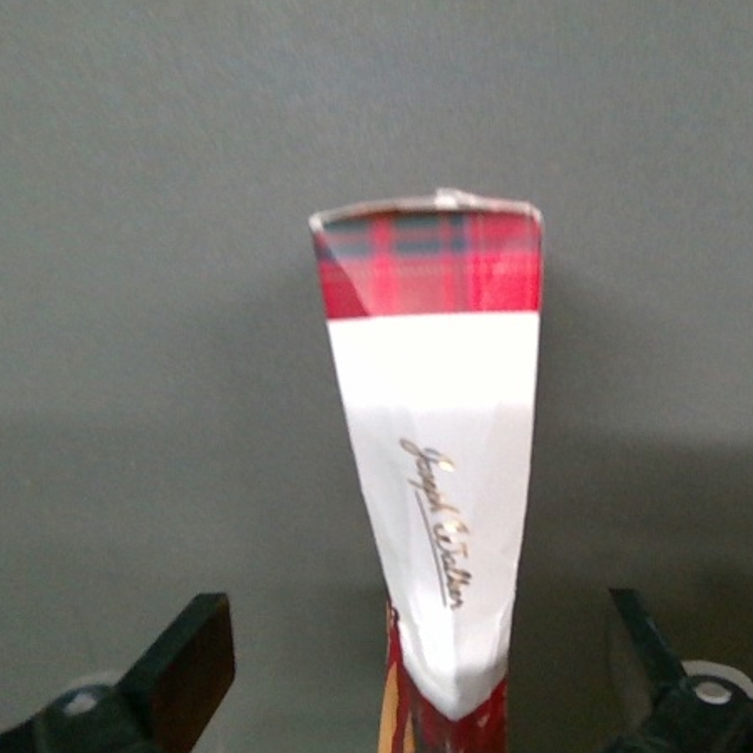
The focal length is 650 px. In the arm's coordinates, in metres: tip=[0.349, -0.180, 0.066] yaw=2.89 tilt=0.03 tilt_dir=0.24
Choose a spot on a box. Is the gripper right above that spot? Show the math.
Box: pixel (437, 399)
Spot straight below the gripper: (413, 598)
Offset right in the image: about 0.011 m
Offset up in the image: about 0.059 m
Image right, in the arm's axes = (cos(yaw), sin(yaw)) = (cos(2.89), sin(2.89)) = (-0.969, 0.249)
Image up, in the arm's axes = (-sin(yaw), cos(yaw)) = (-0.249, -0.969)
Move = offset right * image right + offset up * image up = 0.011 * (-0.969, 0.249) + 0.059 * (-0.249, -0.969) = (-0.025, -0.054) m
New position = tip + move = (0.349, -0.180) + (-0.025, -0.054) = (0.324, -0.234) m
Length of the move = sqrt((-0.025)^2 + (-0.054)^2) = 0.060 m
Lined up (within 0.02 m)? 0.060 >= 0.02, so no
